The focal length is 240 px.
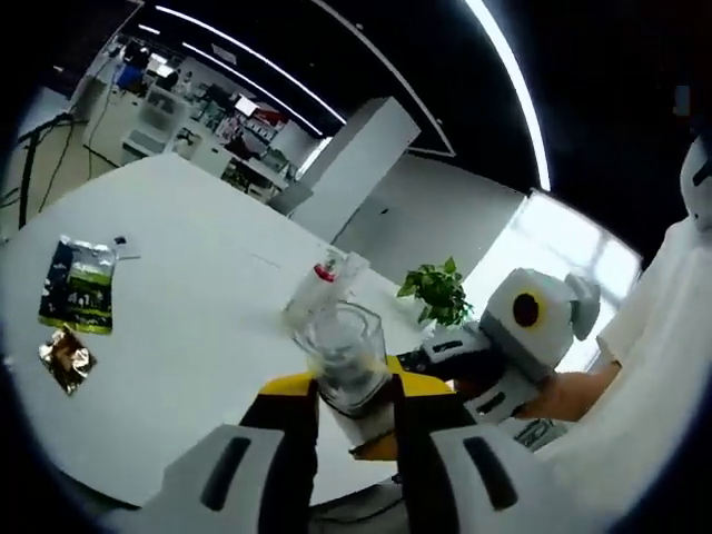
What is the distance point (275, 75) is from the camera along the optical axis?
3601 mm

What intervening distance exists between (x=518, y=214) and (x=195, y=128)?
3.905 metres

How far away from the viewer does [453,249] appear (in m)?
2.776

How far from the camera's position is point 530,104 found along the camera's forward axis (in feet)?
3.628

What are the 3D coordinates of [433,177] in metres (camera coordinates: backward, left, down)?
(-3.465, -1.184, -1.450)

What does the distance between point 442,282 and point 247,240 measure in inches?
33.53

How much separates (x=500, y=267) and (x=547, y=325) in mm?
2655

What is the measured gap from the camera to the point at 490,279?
2354 millimetres

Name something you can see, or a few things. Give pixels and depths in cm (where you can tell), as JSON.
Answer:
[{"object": "white bench", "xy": [189, 334], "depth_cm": 24.0}, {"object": "clear bottle", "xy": [345, 362]}, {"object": "green packet", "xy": [80, 286]}, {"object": "small gold wrapper", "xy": [65, 356]}]

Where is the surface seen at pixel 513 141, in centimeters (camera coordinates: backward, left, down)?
(-207.1, -184.3, -150.7)

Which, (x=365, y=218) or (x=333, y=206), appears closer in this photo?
(x=333, y=206)

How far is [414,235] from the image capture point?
10.680ft

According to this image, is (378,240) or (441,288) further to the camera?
(378,240)

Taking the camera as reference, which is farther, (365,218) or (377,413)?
(365,218)

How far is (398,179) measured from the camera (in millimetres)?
3939

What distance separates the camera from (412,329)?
39.89 inches

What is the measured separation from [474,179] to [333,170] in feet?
6.607

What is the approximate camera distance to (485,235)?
2.561 meters
